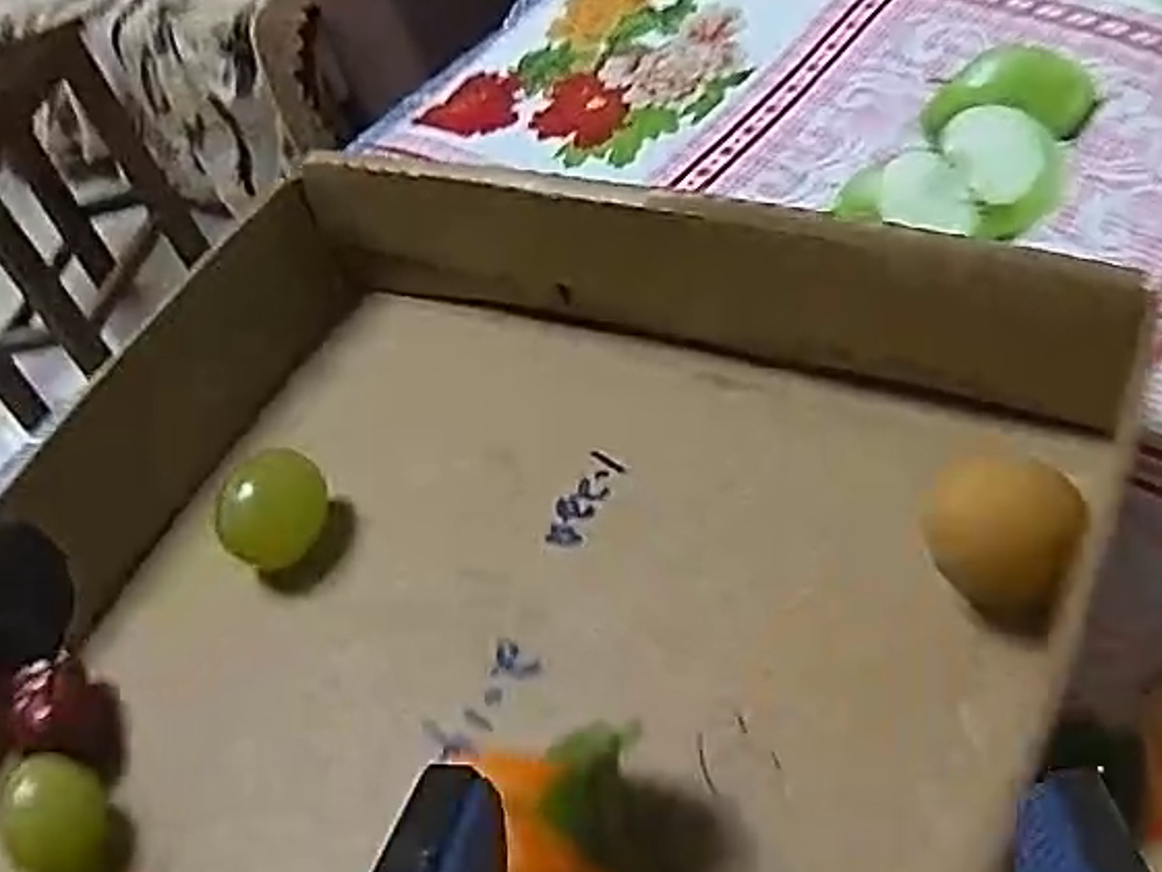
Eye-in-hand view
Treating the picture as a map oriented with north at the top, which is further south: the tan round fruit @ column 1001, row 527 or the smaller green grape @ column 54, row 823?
the smaller green grape
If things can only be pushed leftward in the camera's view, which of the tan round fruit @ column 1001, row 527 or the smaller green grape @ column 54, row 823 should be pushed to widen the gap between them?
the smaller green grape
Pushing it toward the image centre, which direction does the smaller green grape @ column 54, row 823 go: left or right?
right
